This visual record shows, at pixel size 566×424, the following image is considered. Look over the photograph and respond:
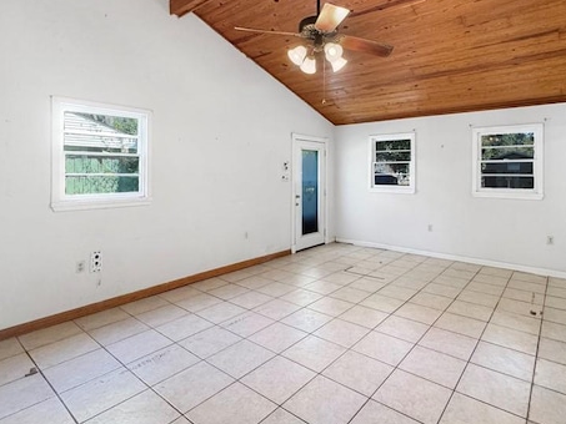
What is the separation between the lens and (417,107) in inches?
197

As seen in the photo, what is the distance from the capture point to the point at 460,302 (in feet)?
11.7

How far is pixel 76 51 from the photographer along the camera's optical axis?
332cm

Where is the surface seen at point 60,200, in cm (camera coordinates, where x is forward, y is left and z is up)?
(338, 211, 15)

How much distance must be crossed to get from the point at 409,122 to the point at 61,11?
496 cm

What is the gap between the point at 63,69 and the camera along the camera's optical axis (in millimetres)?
3260

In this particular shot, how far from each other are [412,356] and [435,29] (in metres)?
3.28

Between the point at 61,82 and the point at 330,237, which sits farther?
the point at 330,237

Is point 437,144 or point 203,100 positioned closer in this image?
point 203,100

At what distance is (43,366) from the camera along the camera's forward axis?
109 inches

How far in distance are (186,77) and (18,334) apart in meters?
3.14

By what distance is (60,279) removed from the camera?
3456 mm

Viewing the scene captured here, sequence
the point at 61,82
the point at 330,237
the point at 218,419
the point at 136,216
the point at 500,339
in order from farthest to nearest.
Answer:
the point at 330,237 → the point at 136,216 → the point at 61,82 → the point at 500,339 → the point at 218,419

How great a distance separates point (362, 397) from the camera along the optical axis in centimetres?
219

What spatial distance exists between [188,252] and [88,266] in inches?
43.7

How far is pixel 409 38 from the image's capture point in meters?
3.46

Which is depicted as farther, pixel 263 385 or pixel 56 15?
pixel 56 15

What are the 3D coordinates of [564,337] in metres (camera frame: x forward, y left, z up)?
(2.74, -2.49, -1.10)

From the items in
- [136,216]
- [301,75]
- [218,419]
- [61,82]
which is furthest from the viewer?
[301,75]

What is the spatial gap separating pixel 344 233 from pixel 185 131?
152 inches

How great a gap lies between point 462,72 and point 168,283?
15.0ft

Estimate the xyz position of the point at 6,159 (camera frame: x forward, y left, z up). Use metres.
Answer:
(3.06, 2.37, 0.49)

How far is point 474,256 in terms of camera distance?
16.3ft
